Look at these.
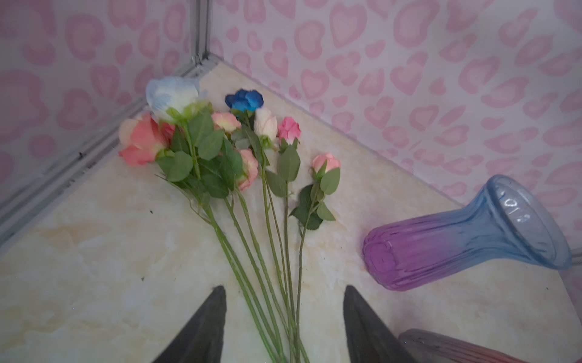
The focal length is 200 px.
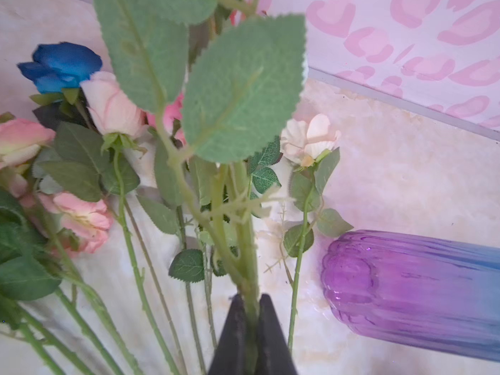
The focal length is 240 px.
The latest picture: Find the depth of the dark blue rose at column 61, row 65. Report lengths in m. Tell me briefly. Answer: The camera is 0.229 meters from the dark blue rose at column 61, row 65.
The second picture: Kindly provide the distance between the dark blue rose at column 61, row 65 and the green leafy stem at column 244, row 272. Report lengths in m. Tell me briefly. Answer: Close to 0.265 meters.
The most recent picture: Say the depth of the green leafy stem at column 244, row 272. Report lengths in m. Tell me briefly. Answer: 0.080 meters, roughly.
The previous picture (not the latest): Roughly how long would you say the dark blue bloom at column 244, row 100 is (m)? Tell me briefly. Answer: Around 0.078 meters long.
